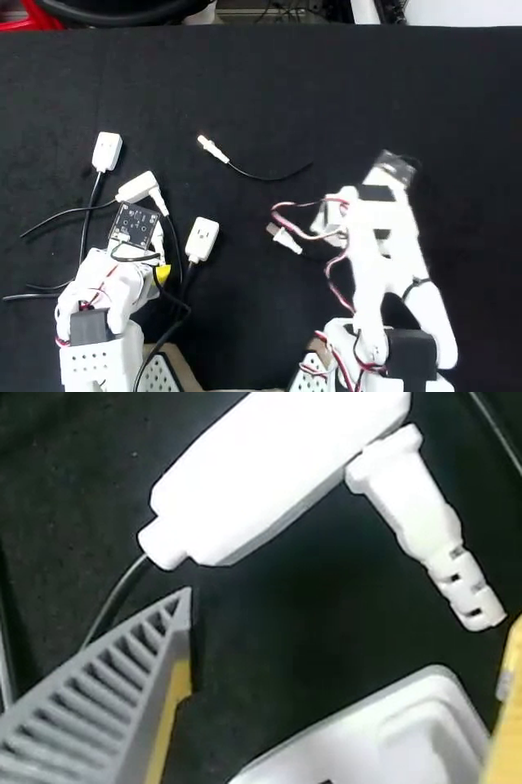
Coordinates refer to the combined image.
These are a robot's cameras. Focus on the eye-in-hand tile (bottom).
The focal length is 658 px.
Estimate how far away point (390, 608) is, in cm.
13.2
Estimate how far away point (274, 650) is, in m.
0.138
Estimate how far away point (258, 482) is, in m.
0.116
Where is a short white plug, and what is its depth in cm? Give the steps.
Position in the image: (428, 529)
Opposite edges: (375, 442), (460, 620)
Apparent size = √((460 − 375)² + (620 − 442)²) = 197 px
Physical size ≈ 3.8 cm
Distance = focal length × physical size / apparent size = 658 × 3.8 / 197 = 12.7 cm
